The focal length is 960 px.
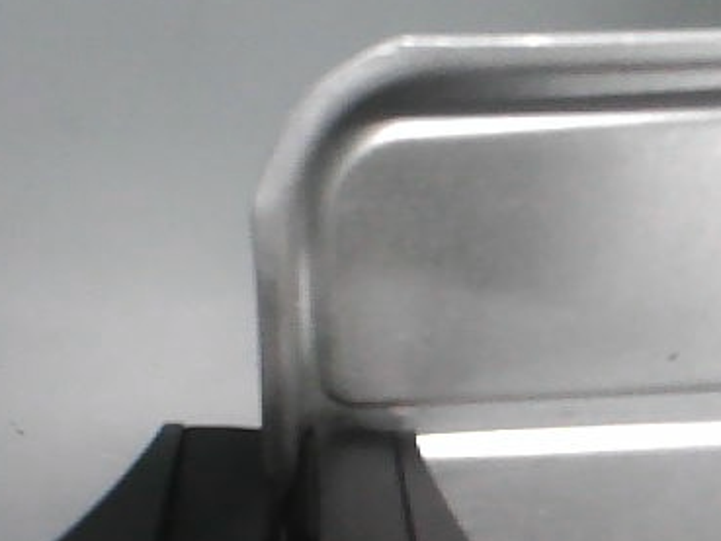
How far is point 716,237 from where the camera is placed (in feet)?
0.43

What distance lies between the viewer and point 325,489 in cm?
10.2

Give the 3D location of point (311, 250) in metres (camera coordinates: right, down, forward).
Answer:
(-0.006, -0.002, 0.120)

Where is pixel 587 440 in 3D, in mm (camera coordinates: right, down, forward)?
(31, 23, 135)

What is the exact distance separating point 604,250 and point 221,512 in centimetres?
6.1

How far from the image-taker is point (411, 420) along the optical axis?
0.13m

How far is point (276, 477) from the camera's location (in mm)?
107

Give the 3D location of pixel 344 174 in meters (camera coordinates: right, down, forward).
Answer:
(-0.002, -0.012, 0.120)

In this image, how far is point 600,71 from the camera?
0.12m

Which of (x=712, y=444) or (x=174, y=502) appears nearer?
(x=174, y=502)

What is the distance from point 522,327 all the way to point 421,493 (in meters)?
0.03

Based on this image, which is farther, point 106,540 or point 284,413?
point 284,413

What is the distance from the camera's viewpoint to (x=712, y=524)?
141 millimetres

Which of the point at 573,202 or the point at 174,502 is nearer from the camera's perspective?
the point at 174,502

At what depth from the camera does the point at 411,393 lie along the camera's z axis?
0.13 metres

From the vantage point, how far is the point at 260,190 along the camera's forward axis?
0.12 meters

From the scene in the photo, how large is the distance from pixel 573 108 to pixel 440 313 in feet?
0.10

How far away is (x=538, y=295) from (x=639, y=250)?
0.01 m

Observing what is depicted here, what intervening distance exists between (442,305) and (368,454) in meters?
0.02

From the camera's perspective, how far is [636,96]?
0.404 feet
